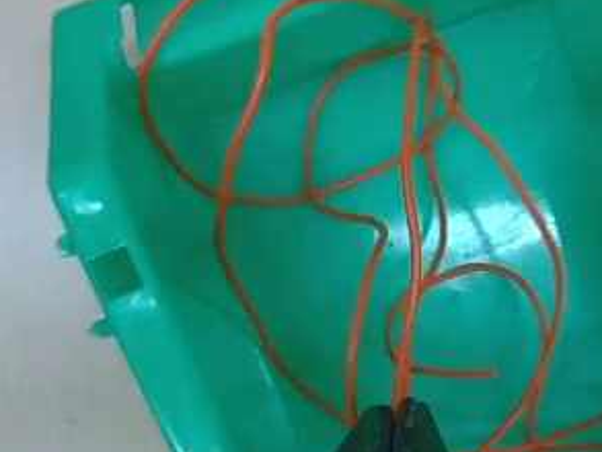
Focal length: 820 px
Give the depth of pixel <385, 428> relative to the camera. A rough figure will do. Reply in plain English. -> Seen from the camera, pixel <385, 428> lies at a depth of 12 cm.
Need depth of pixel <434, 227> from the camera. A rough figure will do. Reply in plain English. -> In camera coordinates, pixel <434, 227> has a depth of 21 cm.
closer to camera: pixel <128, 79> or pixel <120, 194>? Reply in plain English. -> The nearer to the camera, of pixel <128, 79> and pixel <120, 194>, is pixel <120, 194>.
